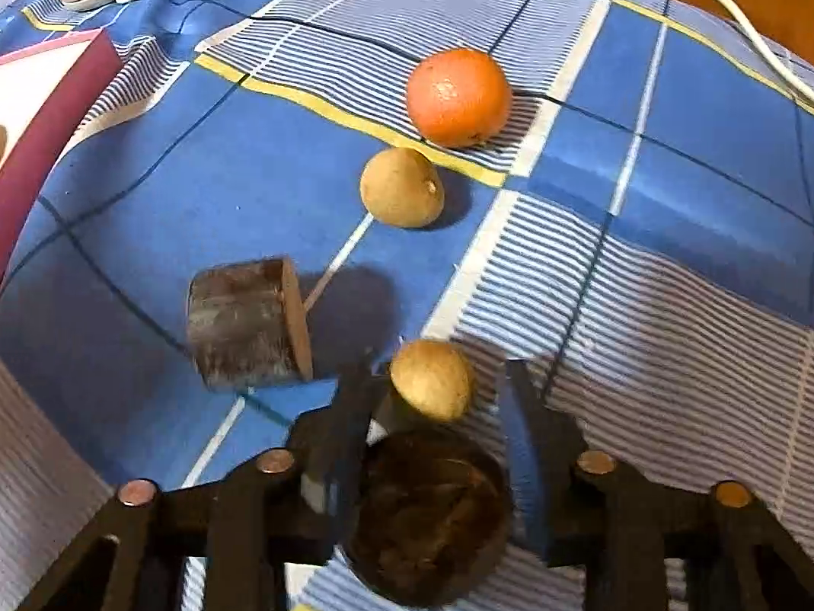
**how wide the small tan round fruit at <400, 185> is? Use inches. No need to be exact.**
1 in

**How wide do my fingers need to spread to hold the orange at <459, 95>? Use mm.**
36 mm

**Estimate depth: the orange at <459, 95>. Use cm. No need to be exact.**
15 cm

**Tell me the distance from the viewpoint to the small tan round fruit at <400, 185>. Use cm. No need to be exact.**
14 cm

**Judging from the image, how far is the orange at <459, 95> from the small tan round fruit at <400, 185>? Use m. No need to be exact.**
0.04 m

